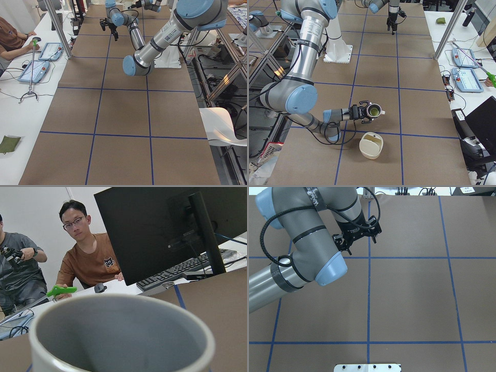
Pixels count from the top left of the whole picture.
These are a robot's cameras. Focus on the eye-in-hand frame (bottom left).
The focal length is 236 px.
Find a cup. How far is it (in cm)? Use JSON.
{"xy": [121, 347], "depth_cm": 15.2}
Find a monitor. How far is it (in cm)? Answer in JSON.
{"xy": [172, 219], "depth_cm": 76.9}
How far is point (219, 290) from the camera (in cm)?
58.4
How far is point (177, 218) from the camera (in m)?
0.77
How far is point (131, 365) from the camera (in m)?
0.15
